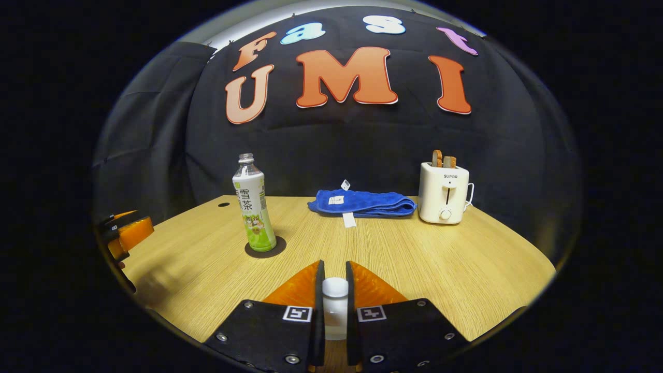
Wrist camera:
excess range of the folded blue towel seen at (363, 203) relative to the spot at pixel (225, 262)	10.0 inches
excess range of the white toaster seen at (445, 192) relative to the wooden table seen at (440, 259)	4.7 inches
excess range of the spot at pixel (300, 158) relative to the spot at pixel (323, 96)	4.9 inches
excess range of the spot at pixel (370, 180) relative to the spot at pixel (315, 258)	13.3 inches
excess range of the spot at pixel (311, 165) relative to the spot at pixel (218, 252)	14.4 inches
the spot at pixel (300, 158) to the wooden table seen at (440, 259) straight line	24.0 inches
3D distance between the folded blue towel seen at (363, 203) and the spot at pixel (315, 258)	10.9 inches
